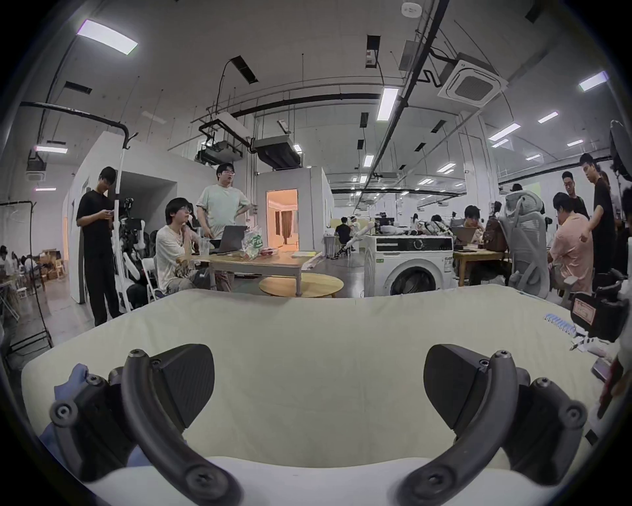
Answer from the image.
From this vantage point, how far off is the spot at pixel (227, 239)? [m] About 1.317 m.
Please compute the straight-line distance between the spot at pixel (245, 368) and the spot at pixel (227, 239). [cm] About 113.4 cm.
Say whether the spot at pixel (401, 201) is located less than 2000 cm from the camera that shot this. Yes.
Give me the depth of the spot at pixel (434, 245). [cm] About 111.3 cm.
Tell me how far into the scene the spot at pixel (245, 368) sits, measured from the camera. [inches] About 14.7 in.
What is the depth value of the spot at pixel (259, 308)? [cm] About 76.9 cm.
